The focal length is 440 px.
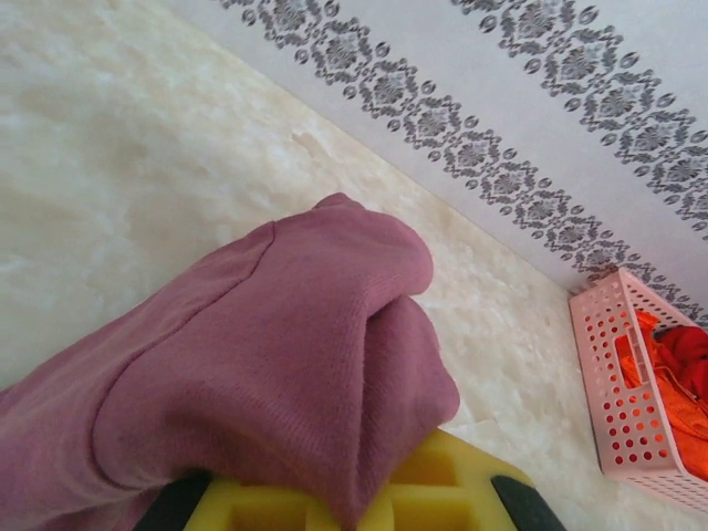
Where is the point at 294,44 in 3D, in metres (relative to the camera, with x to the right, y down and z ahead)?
(-0.051, -0.221, 0.427)

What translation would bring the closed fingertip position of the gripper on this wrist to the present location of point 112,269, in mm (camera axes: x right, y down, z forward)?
(-150, -34, 182)

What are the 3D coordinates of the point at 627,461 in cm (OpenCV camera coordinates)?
(29.4, 20.1, 45.0)

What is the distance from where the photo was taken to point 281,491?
2.36 inches

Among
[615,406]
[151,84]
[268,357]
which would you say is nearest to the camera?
[268,357]

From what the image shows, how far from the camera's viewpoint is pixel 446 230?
1.694 feet

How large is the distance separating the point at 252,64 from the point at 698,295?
64.6cm

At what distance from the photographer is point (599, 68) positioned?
396 mm

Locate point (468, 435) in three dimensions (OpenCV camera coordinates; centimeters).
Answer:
(10.8, 14.8, 38.5)

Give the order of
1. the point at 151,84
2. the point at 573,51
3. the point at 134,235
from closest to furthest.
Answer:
the point at 134,235 → the point at 151,84 → the point at 573,51

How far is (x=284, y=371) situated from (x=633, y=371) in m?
0.54

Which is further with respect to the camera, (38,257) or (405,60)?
(405,60)

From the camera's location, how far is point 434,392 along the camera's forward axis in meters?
0.08

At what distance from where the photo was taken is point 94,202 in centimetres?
28.9

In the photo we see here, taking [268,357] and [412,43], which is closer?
[268,357]

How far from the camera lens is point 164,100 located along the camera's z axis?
36.4cm

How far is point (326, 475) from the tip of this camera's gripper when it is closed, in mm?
32

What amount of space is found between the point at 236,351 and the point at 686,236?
0.62 m

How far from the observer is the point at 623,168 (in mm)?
468

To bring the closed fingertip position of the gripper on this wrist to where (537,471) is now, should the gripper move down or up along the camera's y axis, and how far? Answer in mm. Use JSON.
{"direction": "down", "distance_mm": 160}

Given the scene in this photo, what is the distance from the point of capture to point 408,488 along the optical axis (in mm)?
61

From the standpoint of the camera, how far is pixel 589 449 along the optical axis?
479 millimetres

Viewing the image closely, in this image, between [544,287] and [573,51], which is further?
[544,287]

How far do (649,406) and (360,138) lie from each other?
1.389 ft

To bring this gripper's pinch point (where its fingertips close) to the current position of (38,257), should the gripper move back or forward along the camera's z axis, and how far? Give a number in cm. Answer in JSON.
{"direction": "forward", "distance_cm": 16.0}

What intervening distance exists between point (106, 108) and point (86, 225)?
0.11 meters

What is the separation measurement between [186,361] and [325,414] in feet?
0.10
